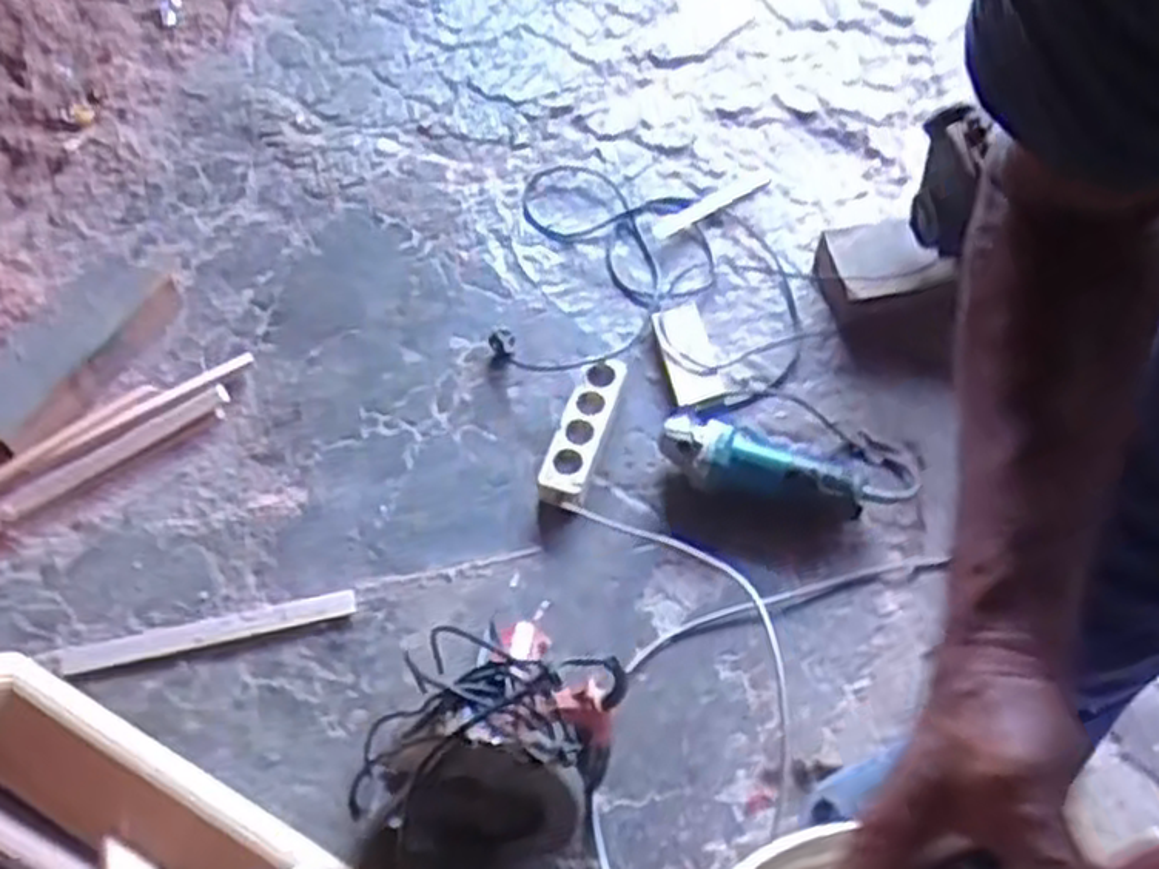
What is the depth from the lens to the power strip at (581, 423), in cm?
139.3
